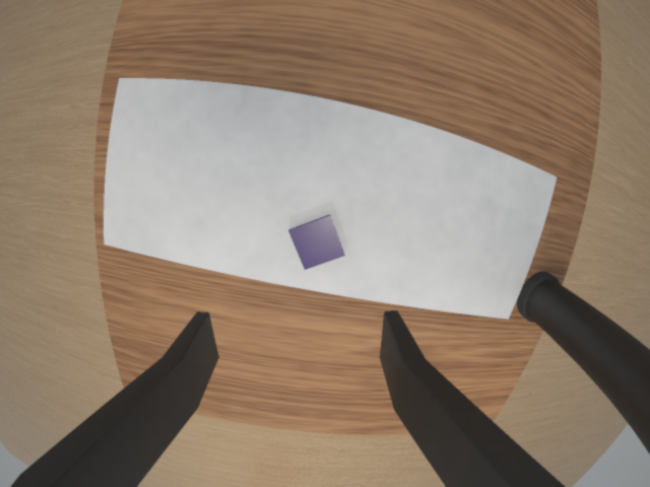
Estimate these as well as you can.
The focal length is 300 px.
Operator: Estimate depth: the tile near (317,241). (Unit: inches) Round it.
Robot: I'd estimate 15 in.
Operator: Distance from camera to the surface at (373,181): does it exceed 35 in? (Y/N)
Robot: N
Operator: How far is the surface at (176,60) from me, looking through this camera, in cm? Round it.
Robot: About 32 cm from the camera.
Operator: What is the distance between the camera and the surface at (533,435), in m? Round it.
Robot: About 1.73 m.
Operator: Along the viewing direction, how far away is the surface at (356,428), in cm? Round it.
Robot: The depth is 51 cm.
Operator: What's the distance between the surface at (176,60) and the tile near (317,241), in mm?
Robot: Roughly 314 mm in a straight line.
